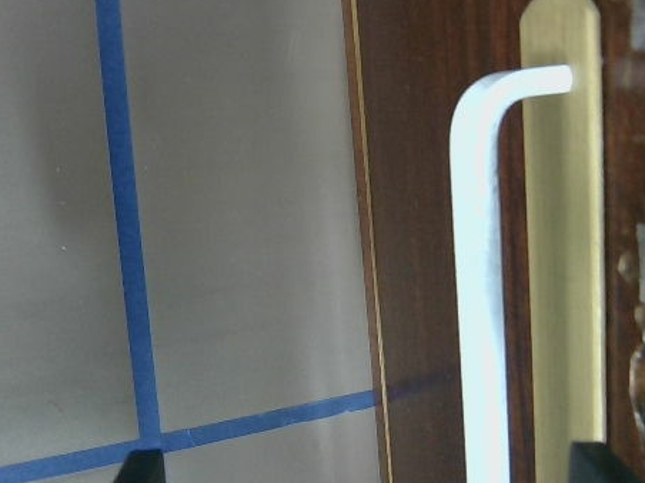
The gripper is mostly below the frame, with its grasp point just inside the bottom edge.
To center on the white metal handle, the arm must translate right.
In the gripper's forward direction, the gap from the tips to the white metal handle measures 21 millimeters.
